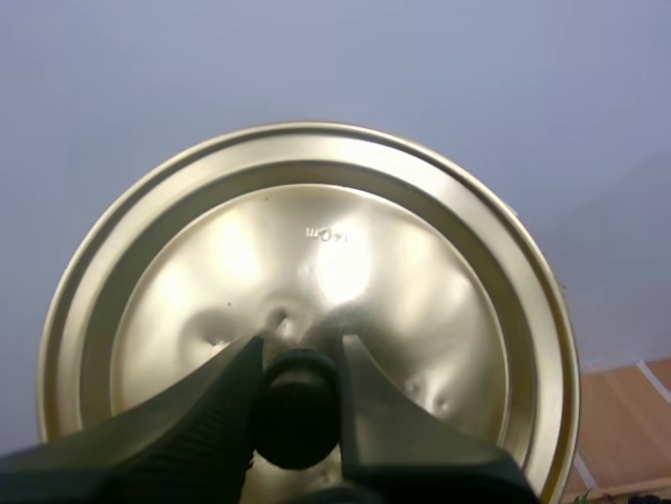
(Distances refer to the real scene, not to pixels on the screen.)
The vector from the spot at <138, 151> to the spot at <182, 113> has a length of 4.6 cm.
Taking the spot at <138, 151> as the reference, the spot at <571, 215> is farther away by 10.0 cm.
The spot at <127, 128> lies at a distance from the spot at <591, 159> of about 38.3 cm.
The camera's distance to the spot at <127, 128> comes out to 28.9 cm.
Taking depth into account, the spot at <360, 98> and the spot at <537, 81> are 13.8 cm apart.
